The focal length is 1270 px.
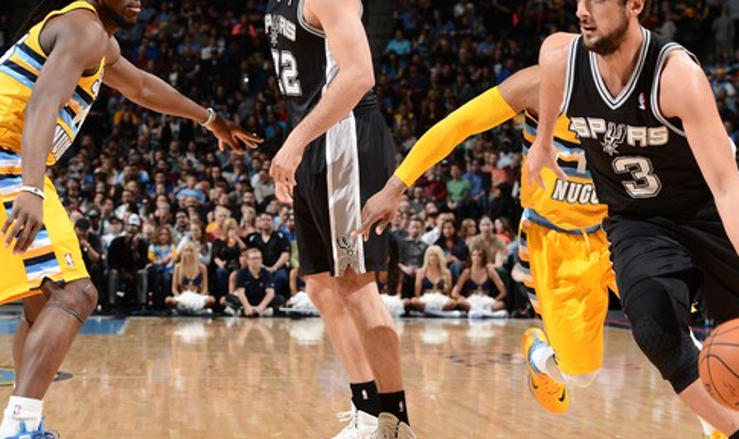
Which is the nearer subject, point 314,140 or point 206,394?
point 314,140

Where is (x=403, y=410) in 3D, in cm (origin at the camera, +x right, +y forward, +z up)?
(13, 497, -75)

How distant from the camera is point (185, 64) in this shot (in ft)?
69.8

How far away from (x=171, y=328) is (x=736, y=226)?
8884 millimetres

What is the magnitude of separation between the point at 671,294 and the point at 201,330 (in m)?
8.38

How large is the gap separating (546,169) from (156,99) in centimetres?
163

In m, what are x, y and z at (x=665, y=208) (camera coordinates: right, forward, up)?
(1.00, 4.25, 0.04)

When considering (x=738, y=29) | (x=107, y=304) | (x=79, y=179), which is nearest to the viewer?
(x=107, y=304)

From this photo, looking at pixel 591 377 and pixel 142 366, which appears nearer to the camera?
pixel 591 377

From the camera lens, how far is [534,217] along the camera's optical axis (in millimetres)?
5300

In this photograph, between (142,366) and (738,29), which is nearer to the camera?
(142,366)

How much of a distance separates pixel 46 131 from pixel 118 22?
2.07ft

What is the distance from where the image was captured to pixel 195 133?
19.7m

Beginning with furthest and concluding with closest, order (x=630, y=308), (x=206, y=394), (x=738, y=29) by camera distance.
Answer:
(x=738, y=29), (x=206, y=394), (x=630, y=308)

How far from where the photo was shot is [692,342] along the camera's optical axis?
13.7 feet

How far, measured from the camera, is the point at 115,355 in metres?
9.16

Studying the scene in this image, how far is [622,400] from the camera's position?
697cm

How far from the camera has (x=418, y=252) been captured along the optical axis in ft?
48.3

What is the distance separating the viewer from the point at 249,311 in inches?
545

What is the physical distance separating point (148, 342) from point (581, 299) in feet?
19.8

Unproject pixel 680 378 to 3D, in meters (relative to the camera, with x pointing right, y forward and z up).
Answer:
(1.00, 4.06, -0.51)

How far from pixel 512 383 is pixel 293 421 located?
2119 millimetres

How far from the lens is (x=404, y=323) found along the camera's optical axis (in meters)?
13.2
